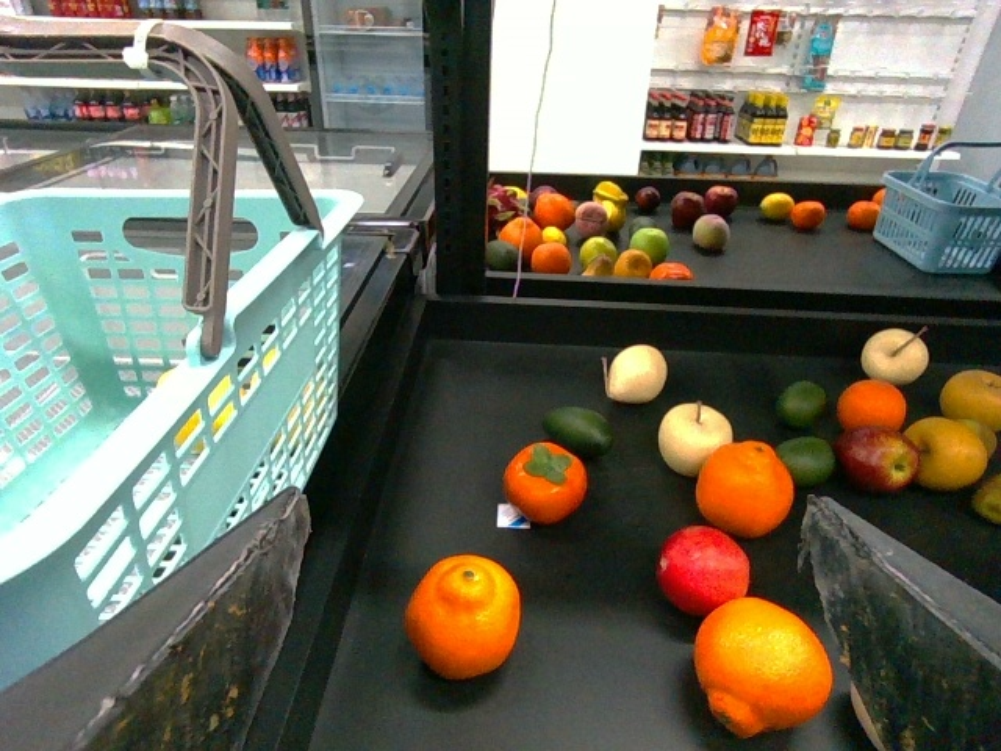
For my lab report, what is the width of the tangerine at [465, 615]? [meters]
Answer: About 0.09 m.
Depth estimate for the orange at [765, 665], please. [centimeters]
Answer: Somewhere near 43 cm.
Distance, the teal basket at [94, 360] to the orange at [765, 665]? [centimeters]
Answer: They're about 57 cm apart.
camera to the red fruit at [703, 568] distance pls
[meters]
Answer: Depth: 0.52 m.
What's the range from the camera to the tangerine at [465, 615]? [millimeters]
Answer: Looks like 465 mm.
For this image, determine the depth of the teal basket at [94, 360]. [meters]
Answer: The depth is 0.51 m.
